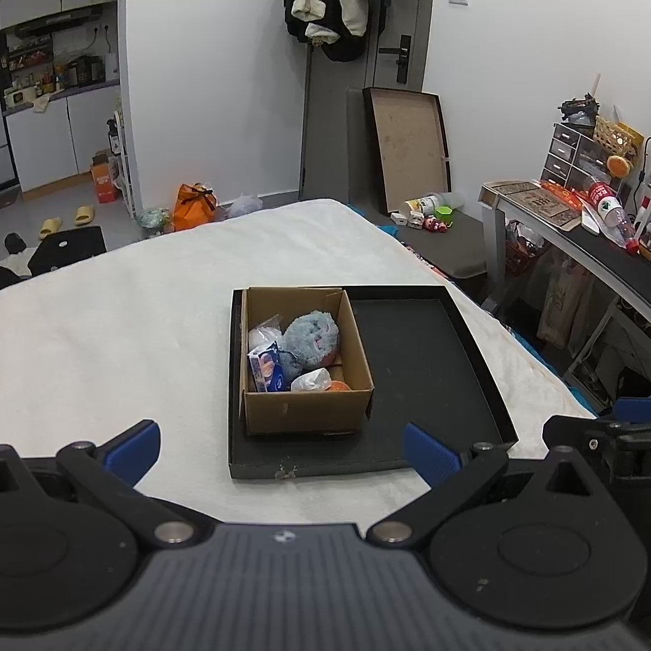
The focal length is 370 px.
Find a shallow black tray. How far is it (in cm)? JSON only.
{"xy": [433, 378], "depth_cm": 55.0}
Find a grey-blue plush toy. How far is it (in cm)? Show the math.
Pixel: (313, 335)
Opposite edges: (288, 351), (338, 331)
Span in pixels = √((338 − 288)² + (351 − 331)²) = 54 px
True span ≈ 7.6 cm
Distance = focal length × true span / span in pixels = 370 × 7.6 / 54 = 52.1 cm
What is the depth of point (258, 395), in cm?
39.9
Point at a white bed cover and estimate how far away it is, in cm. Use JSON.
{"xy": [93, 346], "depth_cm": 58.2}
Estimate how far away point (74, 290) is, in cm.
69.6
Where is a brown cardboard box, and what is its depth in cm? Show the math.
Pixel: (325, 412)
Opposite edges: (241, 360), (366, 359)
Span in pixels = √((366 − 241)² + (360 − 359)²) = 125 px
True span ≈ 15.6 cm
Distance = focal length × true span / span in pixels = 370 × 15.6 / 125 = 46.2 cm
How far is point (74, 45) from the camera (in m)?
1.914
